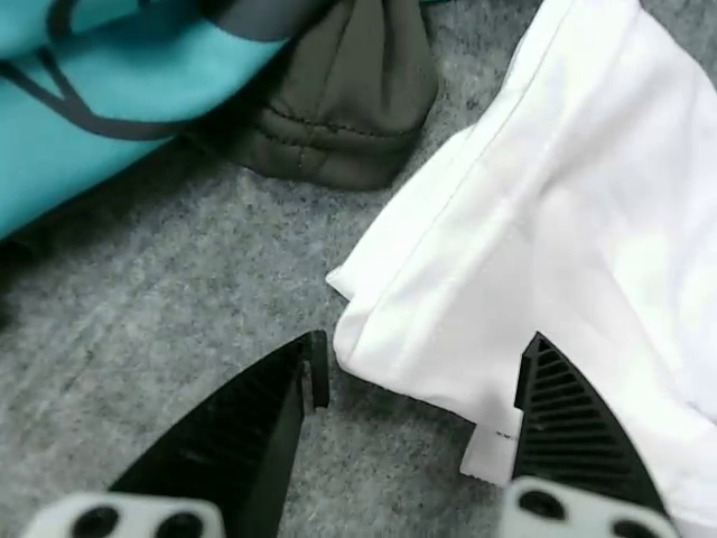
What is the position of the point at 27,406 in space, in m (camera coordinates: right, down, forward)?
(-0.087, 0.039, 0.140)

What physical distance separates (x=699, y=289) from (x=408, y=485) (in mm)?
114

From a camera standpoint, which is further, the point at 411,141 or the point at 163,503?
the point at 411,141

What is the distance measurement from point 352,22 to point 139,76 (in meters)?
0.05

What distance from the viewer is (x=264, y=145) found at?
13.5 centimetres

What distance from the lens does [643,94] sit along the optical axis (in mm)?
148

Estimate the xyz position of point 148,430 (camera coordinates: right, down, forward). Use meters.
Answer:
(-0.056, 0.048, 0.145)

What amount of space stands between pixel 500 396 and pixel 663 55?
0.359 feet

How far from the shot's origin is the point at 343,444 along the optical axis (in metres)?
0.15

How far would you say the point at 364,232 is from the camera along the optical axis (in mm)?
155

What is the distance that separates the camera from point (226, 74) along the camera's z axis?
117 millimetres

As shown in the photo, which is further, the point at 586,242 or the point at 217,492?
the point at 586,242

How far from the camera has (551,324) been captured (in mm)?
154

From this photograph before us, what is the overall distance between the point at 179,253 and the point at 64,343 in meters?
0.04

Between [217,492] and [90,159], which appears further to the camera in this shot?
[90,159]

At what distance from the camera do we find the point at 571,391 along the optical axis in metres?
0.10

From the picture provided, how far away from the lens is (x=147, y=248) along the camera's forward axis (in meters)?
0.14

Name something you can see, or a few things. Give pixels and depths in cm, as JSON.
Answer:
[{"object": "white shirt", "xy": [583, 202], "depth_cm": 15.2}]
